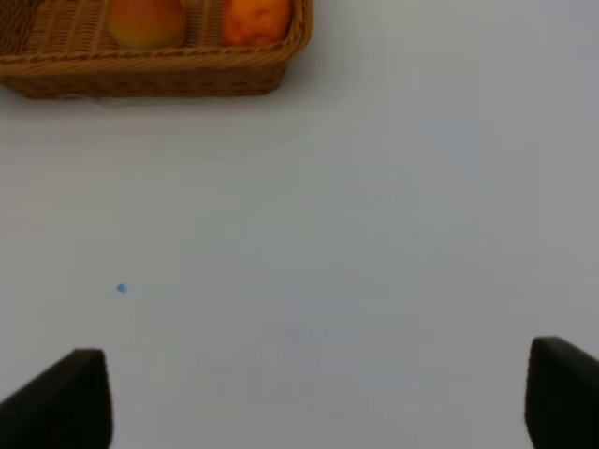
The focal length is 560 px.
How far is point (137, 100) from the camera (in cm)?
49.8
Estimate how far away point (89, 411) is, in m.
0.11
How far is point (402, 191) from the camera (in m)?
0.44
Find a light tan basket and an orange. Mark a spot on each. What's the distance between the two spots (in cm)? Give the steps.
Light tan basket: pixel (139, 79), depth ≈ 45.6 cm
Orange: pixel (254, 19), depth ≈ 44.3 cm
Difference across the image ≈ 10.2 cm
Depth difference = 45.6 − 44.3 = 1.3 cm
Straight-line distance = √(difference across the image² + depth difference²) = √(10.2² + 1.3²) = 10.3 cm
